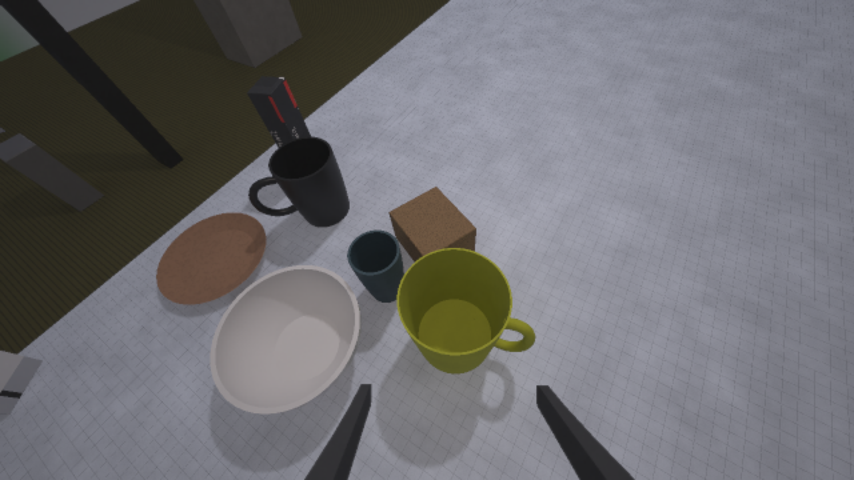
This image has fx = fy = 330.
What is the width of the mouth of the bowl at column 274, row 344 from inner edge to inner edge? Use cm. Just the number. 13.2
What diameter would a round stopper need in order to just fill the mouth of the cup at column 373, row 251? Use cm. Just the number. 4.8
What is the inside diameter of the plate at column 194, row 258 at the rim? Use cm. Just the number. 13.6
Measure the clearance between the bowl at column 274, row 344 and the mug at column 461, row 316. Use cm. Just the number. 4.5
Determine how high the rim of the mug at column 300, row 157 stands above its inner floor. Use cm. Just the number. 9.2
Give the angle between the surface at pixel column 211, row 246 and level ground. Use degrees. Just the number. 0
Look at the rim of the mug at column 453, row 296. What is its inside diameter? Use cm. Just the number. 9.1
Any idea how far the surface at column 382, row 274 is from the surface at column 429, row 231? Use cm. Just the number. 8.3
